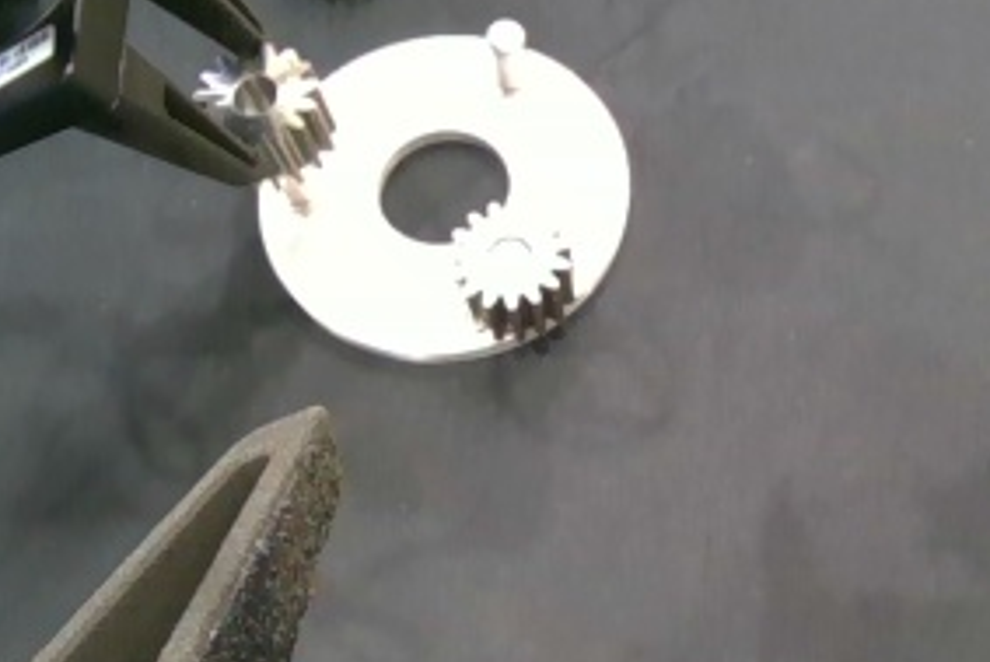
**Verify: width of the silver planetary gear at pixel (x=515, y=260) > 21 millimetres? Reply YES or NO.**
YES

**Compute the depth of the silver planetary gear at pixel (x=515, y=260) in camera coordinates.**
~393 millimetres

